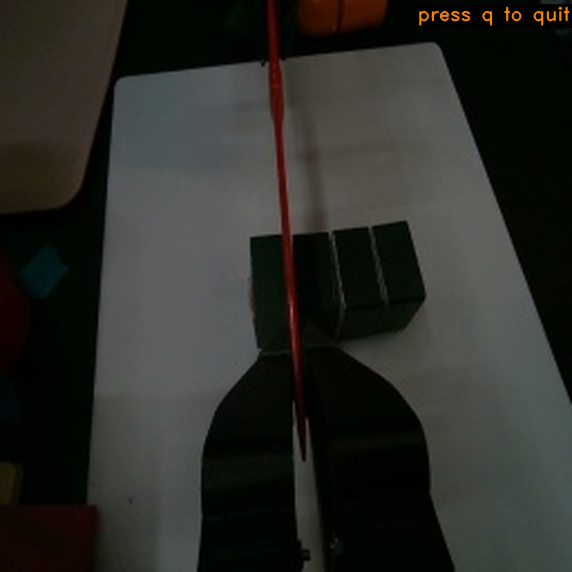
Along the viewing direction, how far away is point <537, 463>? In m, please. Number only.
0.184
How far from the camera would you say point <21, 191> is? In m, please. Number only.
0.254
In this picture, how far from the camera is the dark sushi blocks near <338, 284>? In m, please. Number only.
0.180
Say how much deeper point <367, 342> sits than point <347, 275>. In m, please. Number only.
0.028
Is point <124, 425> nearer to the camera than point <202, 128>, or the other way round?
point <124, 425>
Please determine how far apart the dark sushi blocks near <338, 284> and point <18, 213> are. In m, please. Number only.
0.231
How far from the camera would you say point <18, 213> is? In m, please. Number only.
0.244
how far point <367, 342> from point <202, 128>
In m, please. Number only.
0.180
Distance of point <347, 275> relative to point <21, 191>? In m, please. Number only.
0.246
